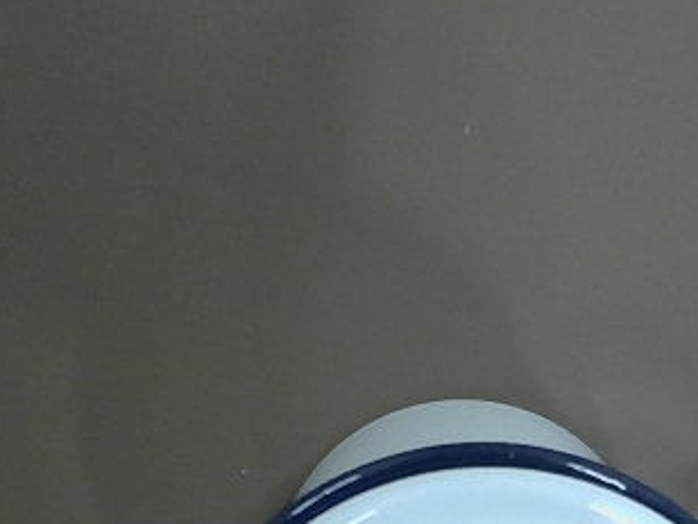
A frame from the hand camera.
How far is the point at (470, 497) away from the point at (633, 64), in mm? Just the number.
145
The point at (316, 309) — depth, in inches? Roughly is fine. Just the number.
11
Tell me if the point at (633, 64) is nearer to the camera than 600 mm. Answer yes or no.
Yes.
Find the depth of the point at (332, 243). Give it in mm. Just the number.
273
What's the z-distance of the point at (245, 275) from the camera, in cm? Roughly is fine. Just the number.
27
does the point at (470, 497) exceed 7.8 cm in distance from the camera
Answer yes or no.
Yes.
